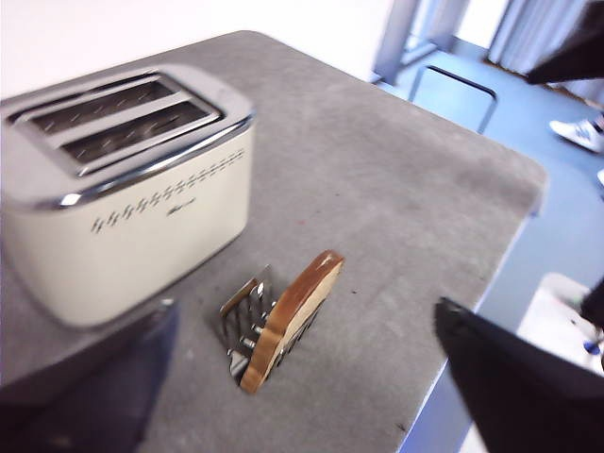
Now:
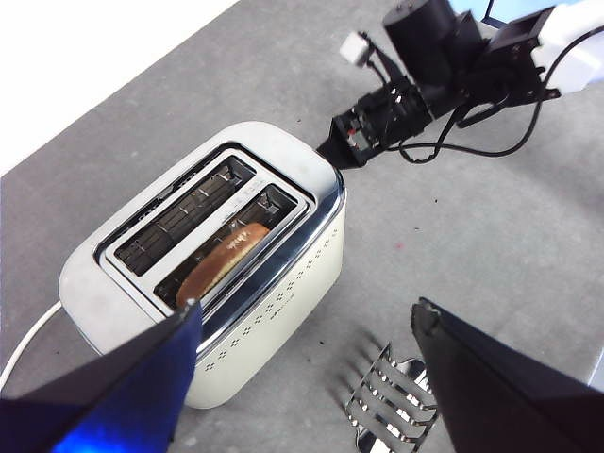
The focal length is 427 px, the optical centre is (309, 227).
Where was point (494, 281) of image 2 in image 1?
[381, 254]
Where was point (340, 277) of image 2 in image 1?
[243, 236]
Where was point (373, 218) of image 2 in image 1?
[280, 200]
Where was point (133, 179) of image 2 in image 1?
hidden
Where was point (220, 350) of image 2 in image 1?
[112, 207]
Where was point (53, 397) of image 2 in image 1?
on the gripper
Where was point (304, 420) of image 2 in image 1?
[187, 349]
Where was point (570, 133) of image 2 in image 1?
[448, 165]
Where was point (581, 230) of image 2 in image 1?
[455, 227]
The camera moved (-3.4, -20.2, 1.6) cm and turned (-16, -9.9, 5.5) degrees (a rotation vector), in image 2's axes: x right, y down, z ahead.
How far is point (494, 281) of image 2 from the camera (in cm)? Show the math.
In image 1: (381, 254)
Lens distortion: small
Corrected for the turn = (381, 254) rotated by (16, 9.9, -5.5) degrees = (460, 120)
Parallax in y = 120 − 281 = -161 px
Pixels from centre = 120 − 227 = -107 px
Depth = (focal length × move down − pixels from centre × move ahead) ÷ parallax = (427 × (-20.2) − (-107) × 1.6) ÷ (-161) = (-8625.4 − (-171.2)) ÷ (-161) = -8454.2 ÷ (-161) = 52.5 cm
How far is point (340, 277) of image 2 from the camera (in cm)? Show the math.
In image 1: (243, 236)
Lens distortion: small
Corrected for the turn = (243, 236) rotated by (16, 9.9, -5.5) degrees = (312, 118)
Parallax in y = 118 − 277 = -159 px
Pixels from centre = 118 − 227 = -109 px
Depth = (focal length × move down − pixels from centre × move ahead) ÷ parallax = (427 × (-20.2) − (-109) × 1.6) ÷ (-159) = (-8625.4 − (-174.4)) ÷ (-159) = -8451 ÷ (-159) = 53.2 cm
